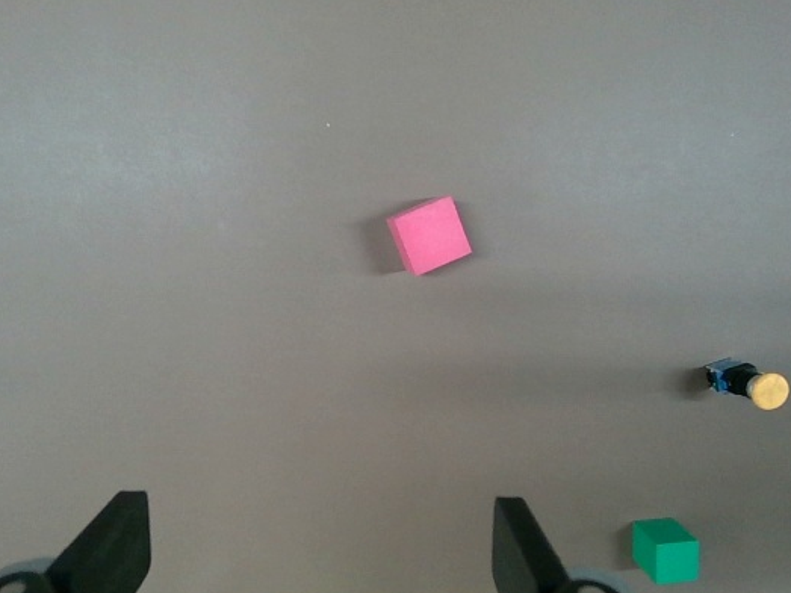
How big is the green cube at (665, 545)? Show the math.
Physical size ≈ 6.9 cm
Edges: (665, 519), (665, 583)
Apparent size = 583 − 519 = 64 px
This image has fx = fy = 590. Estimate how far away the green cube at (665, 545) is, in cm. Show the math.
Distance = focal length × physical size ÷ apparent size = 590 × 6.9 ÷ 64 = 63.6 cm
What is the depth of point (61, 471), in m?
0.635
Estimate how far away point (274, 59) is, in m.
0.584
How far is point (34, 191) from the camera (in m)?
0.588
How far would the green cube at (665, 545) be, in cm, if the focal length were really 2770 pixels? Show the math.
Distance = focal length × physical size ÷ apparent size = 2770 × 6.9 ÷ 64 = 298.6 cm
